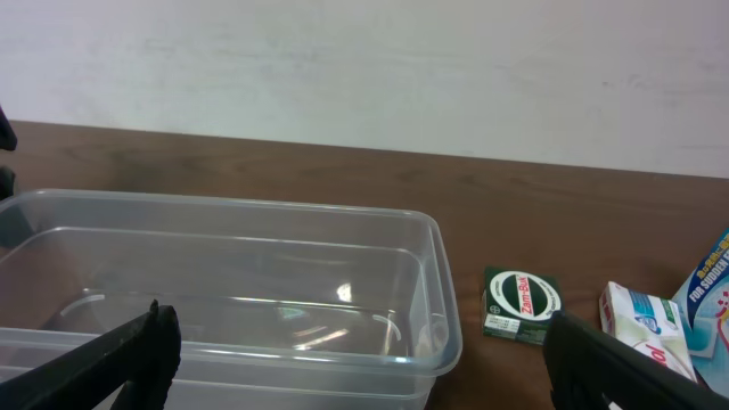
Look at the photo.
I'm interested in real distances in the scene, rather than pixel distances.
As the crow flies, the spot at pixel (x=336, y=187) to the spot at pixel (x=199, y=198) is 23.9 cm.
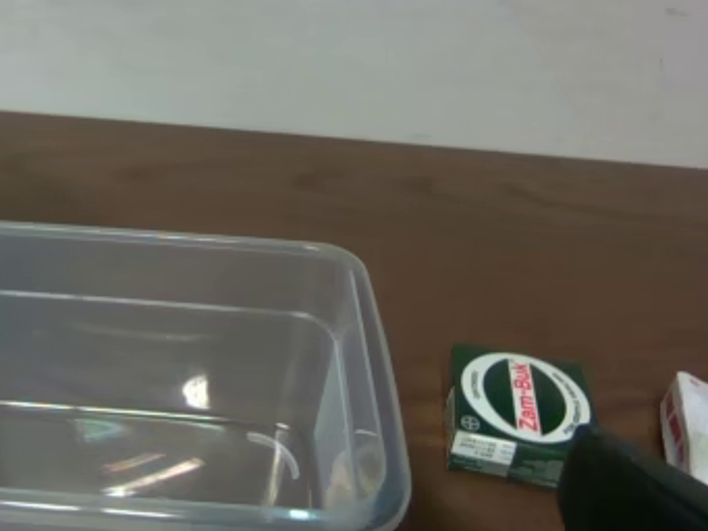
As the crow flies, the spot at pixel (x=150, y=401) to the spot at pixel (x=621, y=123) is 46.2 cm.
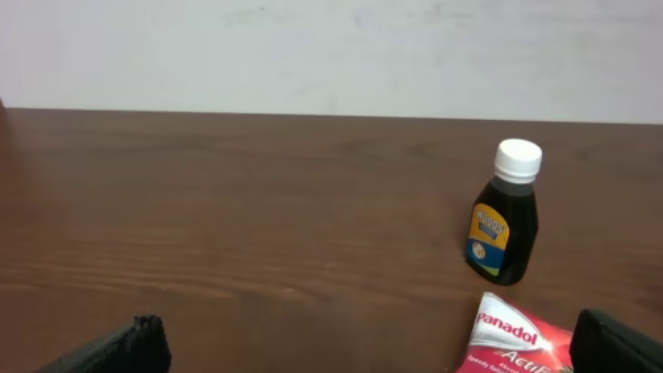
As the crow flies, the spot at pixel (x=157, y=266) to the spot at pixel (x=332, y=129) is 29.8 cm.
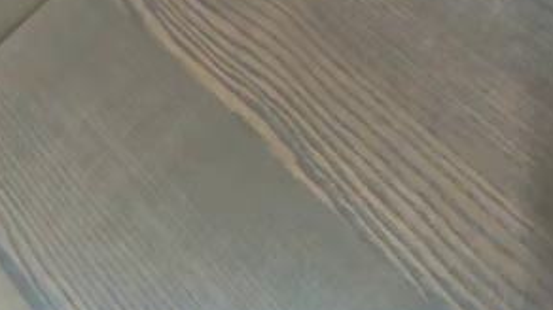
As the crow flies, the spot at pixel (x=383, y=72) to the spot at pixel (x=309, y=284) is 15.3 cm.
